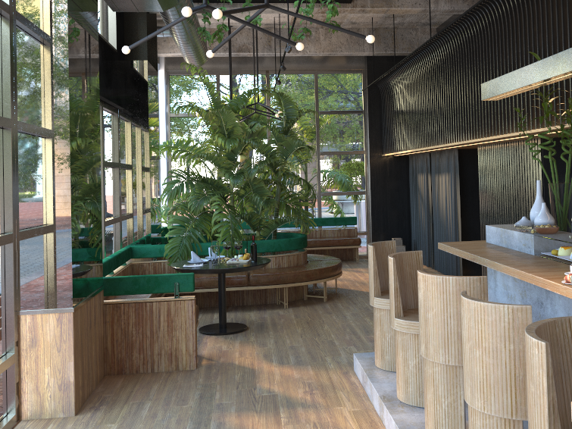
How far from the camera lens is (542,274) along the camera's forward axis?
399cm

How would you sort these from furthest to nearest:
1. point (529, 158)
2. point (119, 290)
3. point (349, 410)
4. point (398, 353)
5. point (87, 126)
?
point (529, 158), point (119, 290), point (87, 126), point (349, 410), point (398, 353)

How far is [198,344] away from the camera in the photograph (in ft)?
23.2

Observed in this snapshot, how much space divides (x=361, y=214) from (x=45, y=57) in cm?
920

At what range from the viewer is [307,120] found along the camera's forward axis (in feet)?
43.7

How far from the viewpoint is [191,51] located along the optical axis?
9612mm

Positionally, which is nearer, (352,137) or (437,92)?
(437,92)

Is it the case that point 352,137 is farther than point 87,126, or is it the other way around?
point 352,137

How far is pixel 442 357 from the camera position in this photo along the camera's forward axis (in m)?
3.70

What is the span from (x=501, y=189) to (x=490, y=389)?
585 centimetres

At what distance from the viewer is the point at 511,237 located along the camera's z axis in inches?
209

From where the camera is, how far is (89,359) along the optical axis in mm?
5567

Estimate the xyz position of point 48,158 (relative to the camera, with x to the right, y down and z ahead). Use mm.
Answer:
(-1724, -417, 5020)

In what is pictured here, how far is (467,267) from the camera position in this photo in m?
10.3

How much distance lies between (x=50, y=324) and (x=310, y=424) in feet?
6.58

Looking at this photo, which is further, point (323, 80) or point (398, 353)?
point (323, 80)

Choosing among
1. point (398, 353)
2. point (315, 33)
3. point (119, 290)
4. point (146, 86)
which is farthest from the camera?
point (315, 33)

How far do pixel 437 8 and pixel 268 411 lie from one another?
6353 mm

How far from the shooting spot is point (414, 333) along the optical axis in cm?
442

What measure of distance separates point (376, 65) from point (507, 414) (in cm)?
1097

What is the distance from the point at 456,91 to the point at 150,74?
4.11 m

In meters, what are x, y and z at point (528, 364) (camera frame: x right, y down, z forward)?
(0.84, 0.52, 2.33)

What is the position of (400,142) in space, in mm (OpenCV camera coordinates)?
(2013, -1259, 11691)
